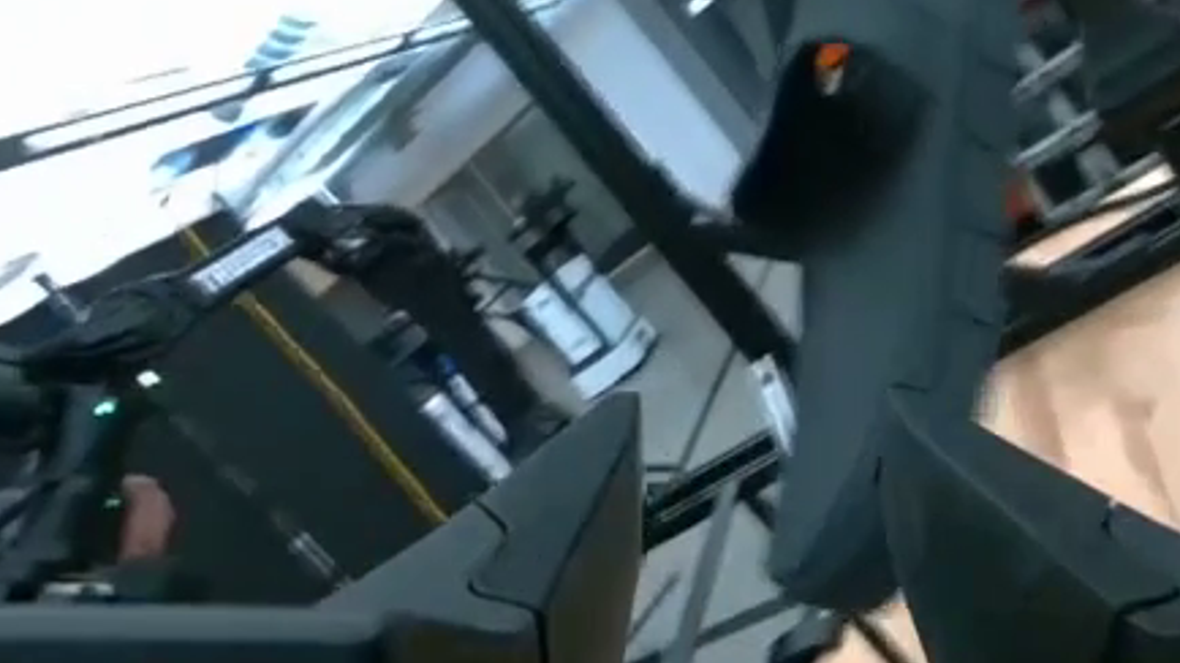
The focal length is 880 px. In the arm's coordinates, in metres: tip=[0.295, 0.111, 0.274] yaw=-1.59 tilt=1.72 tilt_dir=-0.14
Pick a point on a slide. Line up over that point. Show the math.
Slide: at (890, 137)
Spot straight below the gripper: below the image
Error right in the image ≈ 0.057 m
Error up in the image ≈ 0.122 m
Image right, in the arm's axes = (cos(yaw), sin(yaw)) = (cos(-1.59), sin(-1.59)) = (-0.019, -1.000)
Image up, in the arm's axes = (-sin(yaw), cos(yaw)) = (1.000, -0.019)
Move = error right · image right + error up · image up = 0.057 · (-0.019, -1.000) + 0.122 · (1.000, -0.019) = (0.121, -0.059) m
Goal = tip + move = (0.295, 0.111) + (0.121, -0.059) = (0.416, 0.052) m
Distance to move = √(0.121² + (-0.059)²) = 0.135 m
Already lined up (within 0.02 m)? 0.135 ≥ 0.02, so no
